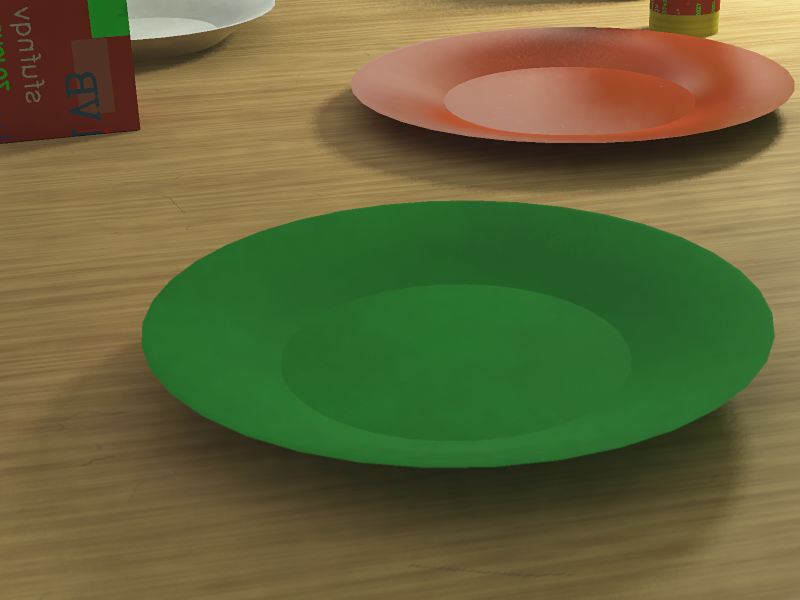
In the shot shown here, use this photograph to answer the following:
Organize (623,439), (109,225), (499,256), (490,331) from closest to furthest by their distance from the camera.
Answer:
(623,439) < (490,331) < (499,256) < (109,225)

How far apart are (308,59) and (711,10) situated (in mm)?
261

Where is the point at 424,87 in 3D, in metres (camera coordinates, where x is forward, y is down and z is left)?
(0.768, -0.118, -0.014)

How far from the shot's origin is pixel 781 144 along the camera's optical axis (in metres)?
0.684

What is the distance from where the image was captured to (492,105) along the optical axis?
0.746 metres

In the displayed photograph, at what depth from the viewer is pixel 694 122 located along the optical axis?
0.683 metres

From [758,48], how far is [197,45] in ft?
1.160

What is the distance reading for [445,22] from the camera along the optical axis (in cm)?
94.9

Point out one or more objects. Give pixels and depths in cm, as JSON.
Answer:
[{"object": "plate", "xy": [457, 334], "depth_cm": 48.5}]

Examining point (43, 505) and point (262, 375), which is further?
point (262, 375)

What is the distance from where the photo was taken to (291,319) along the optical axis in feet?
1.629

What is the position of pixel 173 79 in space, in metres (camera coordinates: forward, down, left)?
(0.830, -0.133, 0.136)

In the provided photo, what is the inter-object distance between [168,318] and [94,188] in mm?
205

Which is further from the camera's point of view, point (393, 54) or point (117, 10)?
point (393, 54)

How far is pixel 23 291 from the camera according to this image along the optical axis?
54.1 centimetres

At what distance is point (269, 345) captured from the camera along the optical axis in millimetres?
477

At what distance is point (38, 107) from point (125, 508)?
14.78 inches

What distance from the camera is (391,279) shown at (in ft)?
1.728
